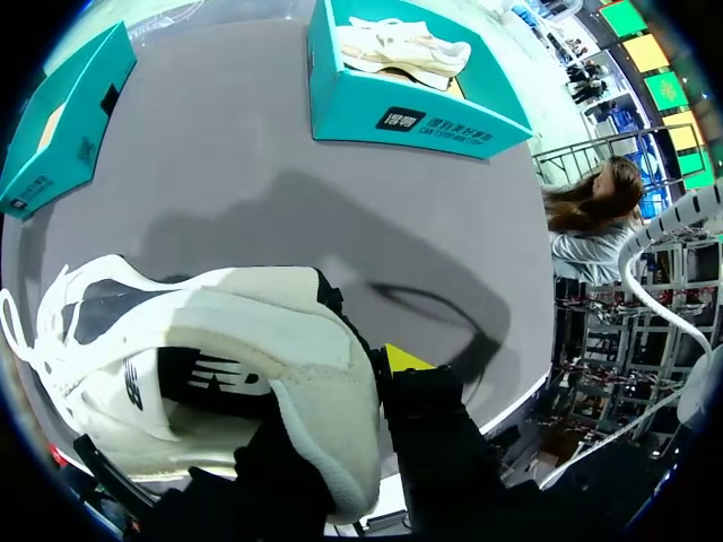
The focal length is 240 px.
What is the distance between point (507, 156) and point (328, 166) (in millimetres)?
460

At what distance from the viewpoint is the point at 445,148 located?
0.383 metres

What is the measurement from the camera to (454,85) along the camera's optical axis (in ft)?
1.425

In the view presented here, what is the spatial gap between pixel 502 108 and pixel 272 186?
1.501ft

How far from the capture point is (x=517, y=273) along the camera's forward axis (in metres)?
0.463

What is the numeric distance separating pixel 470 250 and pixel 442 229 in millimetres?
74

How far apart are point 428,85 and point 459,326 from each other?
47.9cm

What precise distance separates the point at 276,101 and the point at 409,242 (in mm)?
308

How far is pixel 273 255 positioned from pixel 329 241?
0.247 feet

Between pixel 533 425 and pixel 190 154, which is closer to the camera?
pixel 190 154

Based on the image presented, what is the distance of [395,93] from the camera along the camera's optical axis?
0.737ft

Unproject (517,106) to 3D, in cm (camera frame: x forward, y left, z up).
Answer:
(32.2, -29.1, 29.6)

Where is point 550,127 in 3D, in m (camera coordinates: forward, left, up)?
(2.334, -2.713, 1.961)

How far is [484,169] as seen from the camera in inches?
17.31

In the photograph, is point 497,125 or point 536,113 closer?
point 497,125

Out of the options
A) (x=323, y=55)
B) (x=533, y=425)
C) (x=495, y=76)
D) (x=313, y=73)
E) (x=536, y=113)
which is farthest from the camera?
(x=536, y=113)

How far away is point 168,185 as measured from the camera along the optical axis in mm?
233

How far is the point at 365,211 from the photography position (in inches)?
13.18

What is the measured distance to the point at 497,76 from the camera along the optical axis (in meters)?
0.334

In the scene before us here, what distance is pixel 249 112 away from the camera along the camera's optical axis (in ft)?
0.911

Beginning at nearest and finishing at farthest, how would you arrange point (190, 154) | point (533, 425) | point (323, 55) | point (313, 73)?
point (323, 55) → point (190, 154) → point (313, 73) → point (533, 425)

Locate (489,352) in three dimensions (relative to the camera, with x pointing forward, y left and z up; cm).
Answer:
(41.9, -25.2, -19.1)
